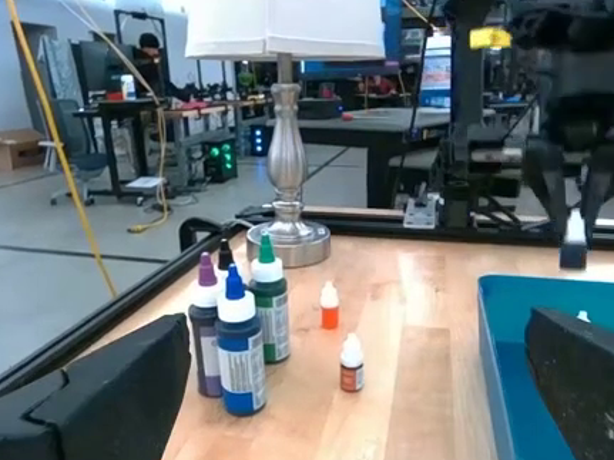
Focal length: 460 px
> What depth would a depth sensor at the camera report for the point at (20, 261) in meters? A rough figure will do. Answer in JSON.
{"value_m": 2.8}
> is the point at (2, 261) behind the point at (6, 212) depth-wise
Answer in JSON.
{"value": false}
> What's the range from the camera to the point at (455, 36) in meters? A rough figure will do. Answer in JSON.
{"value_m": 0.7}
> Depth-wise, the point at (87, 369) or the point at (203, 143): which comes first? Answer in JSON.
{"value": "point at (87, 369)"}
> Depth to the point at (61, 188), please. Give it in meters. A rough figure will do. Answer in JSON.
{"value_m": 4.6}
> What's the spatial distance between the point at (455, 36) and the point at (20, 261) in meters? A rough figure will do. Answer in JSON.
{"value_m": 3.0}
